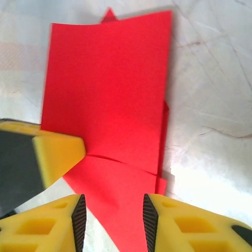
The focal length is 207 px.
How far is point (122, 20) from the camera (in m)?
0.136
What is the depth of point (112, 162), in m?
0.152
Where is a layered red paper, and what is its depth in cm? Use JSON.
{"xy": [108, 94], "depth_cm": 14.7}
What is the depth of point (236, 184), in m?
0.106
